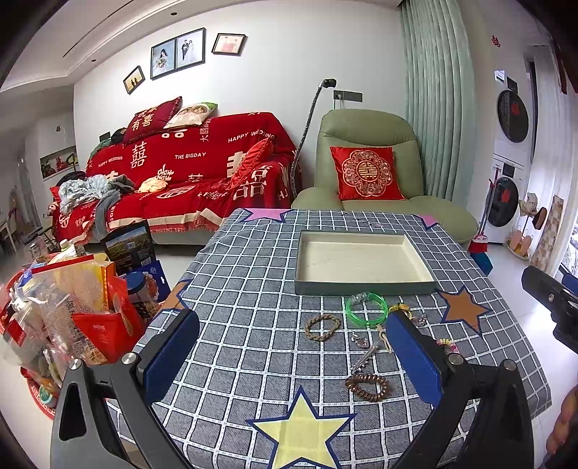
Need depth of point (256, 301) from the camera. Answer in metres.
~0.401 m

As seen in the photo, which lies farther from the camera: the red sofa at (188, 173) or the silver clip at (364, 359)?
the red sofa

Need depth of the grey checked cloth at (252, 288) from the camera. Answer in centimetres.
~43.1 cm

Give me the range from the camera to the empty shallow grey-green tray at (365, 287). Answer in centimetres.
~39.1 cm

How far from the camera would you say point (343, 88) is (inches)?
~61.0 in

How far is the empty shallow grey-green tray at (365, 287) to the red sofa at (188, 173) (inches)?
~69.9 in

